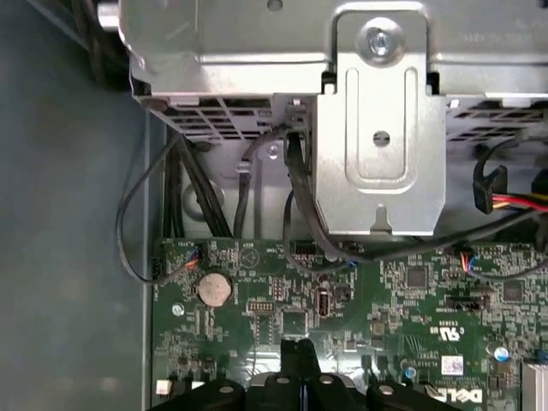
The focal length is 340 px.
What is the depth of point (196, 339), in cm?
21.0
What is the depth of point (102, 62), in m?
0.137
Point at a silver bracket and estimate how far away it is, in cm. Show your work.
Position in the image: (379, 153)
Opposite edges: (316, 118), (443, 118)
Size in the image = 443 - 316 = 127 px
Real size ≈ 4.8 cm
Distance = focal length · real size / size in the image = 340 · 4.8 / 127 = 12.9 cm
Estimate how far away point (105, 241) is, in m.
0.161
